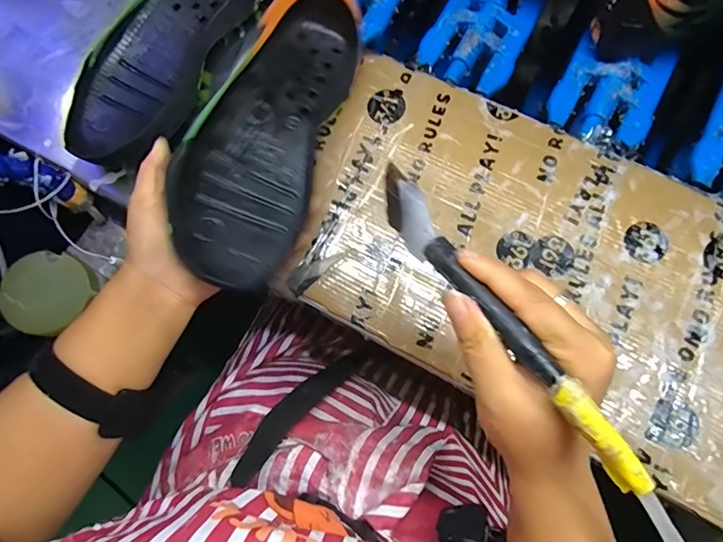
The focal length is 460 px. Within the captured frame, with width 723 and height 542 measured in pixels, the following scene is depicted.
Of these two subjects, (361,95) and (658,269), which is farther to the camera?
(361,95)

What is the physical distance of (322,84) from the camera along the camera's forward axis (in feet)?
1.285

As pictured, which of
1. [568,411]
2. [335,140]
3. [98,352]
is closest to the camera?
[568,411]

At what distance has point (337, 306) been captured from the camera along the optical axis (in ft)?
1.243

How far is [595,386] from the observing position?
0.202m

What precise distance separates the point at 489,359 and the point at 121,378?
248 millimetres

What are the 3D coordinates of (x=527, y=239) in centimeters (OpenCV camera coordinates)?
(13.7, -2.6, 37.9)

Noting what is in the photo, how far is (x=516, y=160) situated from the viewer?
0.394 meters

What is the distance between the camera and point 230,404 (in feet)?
1.408

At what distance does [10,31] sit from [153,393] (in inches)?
16.66

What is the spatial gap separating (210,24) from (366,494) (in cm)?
42.7

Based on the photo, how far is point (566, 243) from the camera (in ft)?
1.233

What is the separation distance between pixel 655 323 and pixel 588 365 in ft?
0.672

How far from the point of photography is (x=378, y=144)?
0.408 metres

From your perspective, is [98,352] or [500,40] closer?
[98,352]

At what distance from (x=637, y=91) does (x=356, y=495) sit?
0.452 m

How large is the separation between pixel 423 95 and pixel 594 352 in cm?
29.2

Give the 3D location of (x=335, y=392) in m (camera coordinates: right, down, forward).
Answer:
(-0.024, 0.111, 0.418)

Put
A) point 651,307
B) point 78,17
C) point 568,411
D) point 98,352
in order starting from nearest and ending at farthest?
point 568,411, point 98,352, point 651,307, point 78,17

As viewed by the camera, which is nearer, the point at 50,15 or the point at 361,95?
the point at 361,95

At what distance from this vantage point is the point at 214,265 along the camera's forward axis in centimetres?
31.5

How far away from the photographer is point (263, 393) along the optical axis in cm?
43.0

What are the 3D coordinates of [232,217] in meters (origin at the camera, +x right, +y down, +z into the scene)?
(-0.094, -0.039, 0.334)
